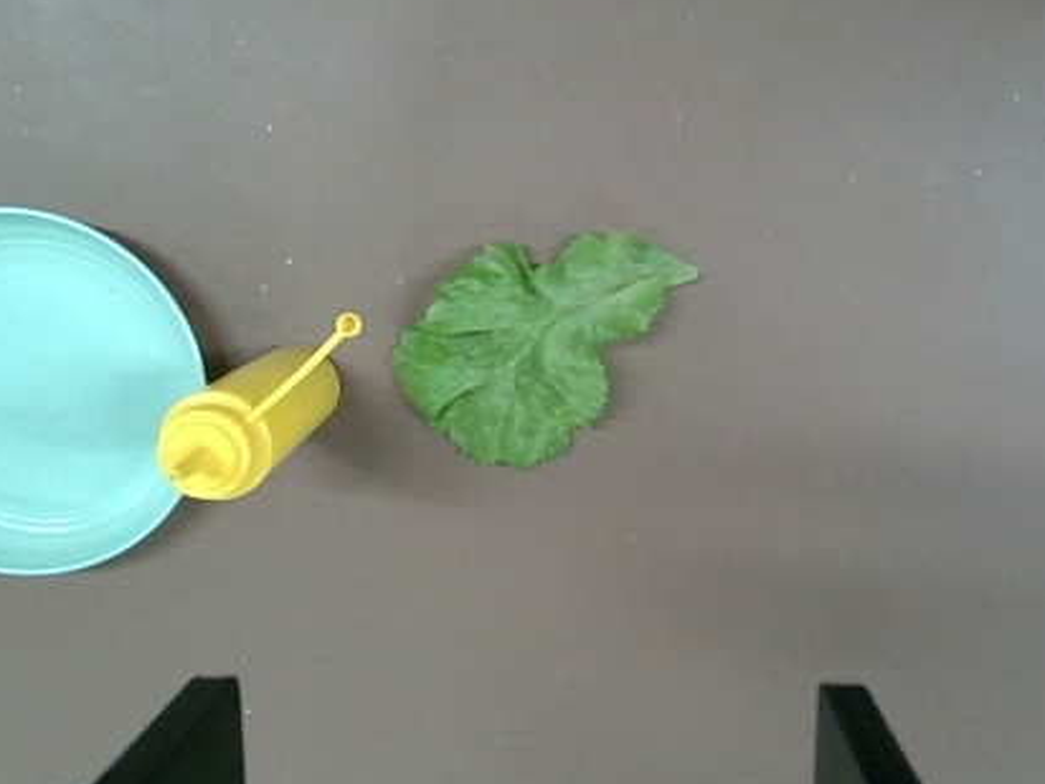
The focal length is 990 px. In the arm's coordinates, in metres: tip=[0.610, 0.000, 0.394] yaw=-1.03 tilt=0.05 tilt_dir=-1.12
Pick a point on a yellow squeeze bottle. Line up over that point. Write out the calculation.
Yellow squeeze bottle: at (232, 432)
Spot straight below the gripper: (541, 374)
Offset right in the picture ≈ -0.125 m
Offset up in the picture ≈ -0.001 m
Picture right, in the arm's axes = (cos(yaw), sin(yaw)) = (cos(-1.03), sin(-1.03)) = (0.515, -0.857)
Picture up, in the arm's axes = (-sin(yaw), cos(yaw)) = (0.857, 0.515)
Move = offset right × picture right + offset up × picture up = -0.125 × (0.515, -0.857) + (-0.001) × (0.857, 0.515) = (-0.065, 0.107) m
New position = tip + move = (0.610, 0.000) + (-0.065, 0.107) = (0.545, 0.107) m
Distance to move = √((-0.065)² + 0.107²) = 0.125 m
Lined up before moving (within 0.02 m)? 0.125 ≥ 0.02, so no
